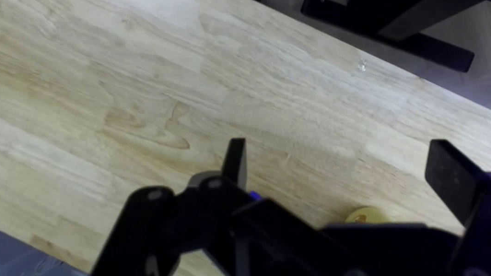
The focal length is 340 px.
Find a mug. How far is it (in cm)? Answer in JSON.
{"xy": [368, 214], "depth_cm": 49.7}
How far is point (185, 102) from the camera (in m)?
0.534
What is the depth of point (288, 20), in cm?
51.7
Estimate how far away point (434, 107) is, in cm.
51.1
